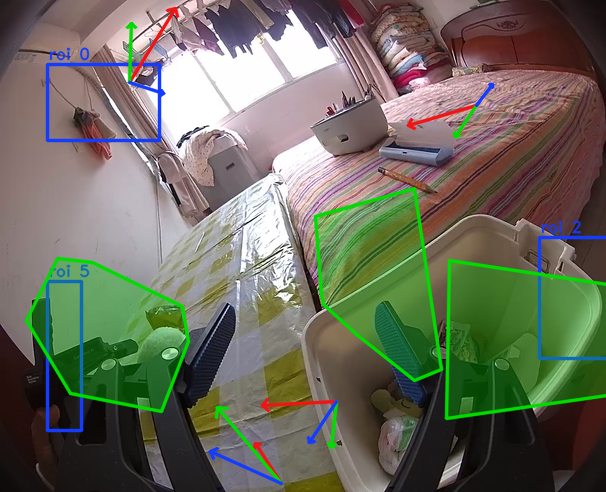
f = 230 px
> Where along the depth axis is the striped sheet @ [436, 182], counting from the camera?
27.0cm.
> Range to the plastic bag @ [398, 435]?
The depth is 11.3cm.
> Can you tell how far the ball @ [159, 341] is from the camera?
The camera is 23.2cm from the ball @ [159, 341].
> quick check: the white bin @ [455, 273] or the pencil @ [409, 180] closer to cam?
The white bin, it seems.
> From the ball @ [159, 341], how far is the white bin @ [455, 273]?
Approximately 34.0cm.
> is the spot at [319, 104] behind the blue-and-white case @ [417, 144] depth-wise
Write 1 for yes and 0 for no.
1
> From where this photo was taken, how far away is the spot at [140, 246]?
Looks like 98.3cm.
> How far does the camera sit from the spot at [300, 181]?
Looks like 62.3cm.
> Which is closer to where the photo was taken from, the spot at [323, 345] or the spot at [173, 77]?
The spot at [323, 345], it seems.
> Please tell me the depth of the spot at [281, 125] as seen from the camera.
Roughly 238.1cm from the viewpoint.
